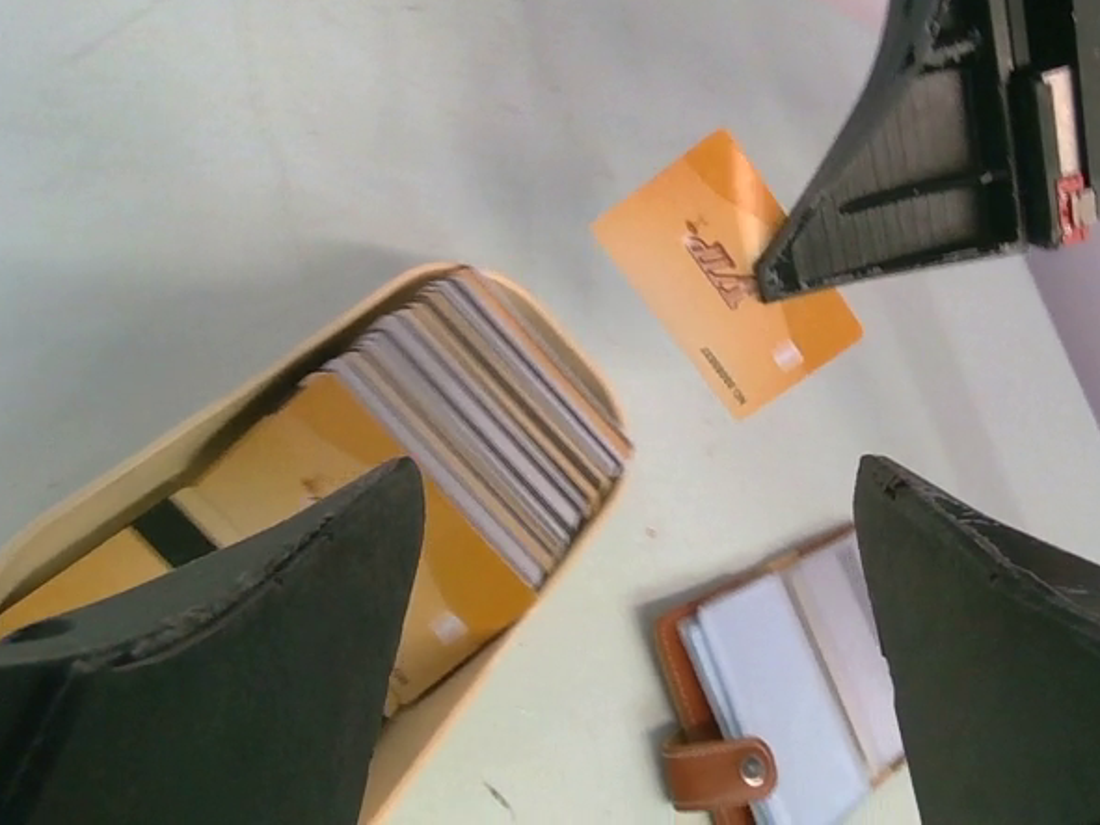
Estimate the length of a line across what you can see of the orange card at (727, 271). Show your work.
Physical size ≈ 8.3 cm
Endpoints: (657, 177), (805, 376)
Size in pixels = √((805 - 657)² + (376 - 177)²) = 248 px
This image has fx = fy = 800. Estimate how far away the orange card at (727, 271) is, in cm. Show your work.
Distance = focal length × physical size / size in pixels = 800 × 8.3 / 248 = 26.8 cm
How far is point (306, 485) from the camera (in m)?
0.219
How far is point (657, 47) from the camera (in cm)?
50.0
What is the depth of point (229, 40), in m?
0.304
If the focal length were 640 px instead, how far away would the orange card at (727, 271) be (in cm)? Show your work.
Distance = focal length × physical size / size in pixels = 640 × 8.3 / 248 = 21.4 cm
